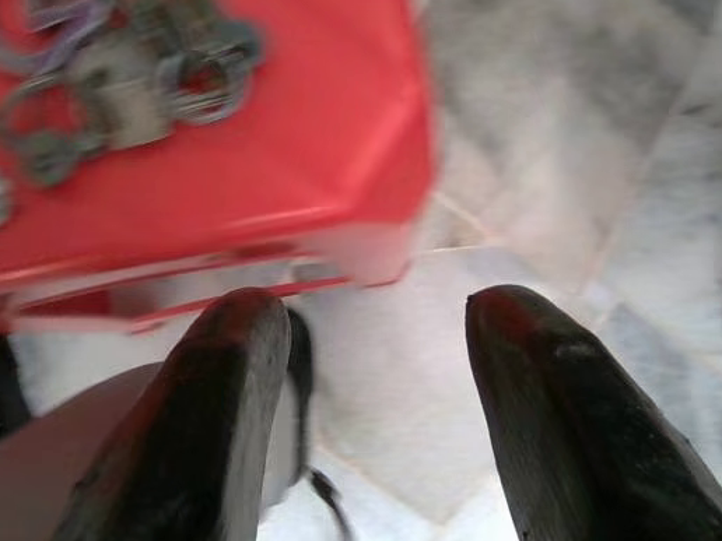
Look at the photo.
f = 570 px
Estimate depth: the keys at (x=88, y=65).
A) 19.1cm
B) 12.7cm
A

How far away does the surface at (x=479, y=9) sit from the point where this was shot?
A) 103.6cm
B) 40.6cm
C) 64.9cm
C

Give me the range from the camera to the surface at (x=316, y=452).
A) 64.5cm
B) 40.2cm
A

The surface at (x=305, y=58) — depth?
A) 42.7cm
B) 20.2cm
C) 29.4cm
B

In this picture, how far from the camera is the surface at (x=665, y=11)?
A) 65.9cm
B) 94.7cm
A

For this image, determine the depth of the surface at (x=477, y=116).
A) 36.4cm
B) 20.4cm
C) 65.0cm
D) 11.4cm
C

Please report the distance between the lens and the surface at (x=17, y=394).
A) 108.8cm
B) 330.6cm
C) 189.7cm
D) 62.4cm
D

